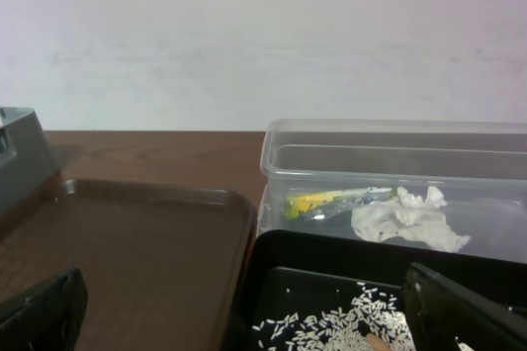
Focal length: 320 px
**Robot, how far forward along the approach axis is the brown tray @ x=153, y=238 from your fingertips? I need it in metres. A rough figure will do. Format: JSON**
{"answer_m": 0.23}

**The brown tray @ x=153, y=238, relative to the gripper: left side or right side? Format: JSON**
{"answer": "left"}

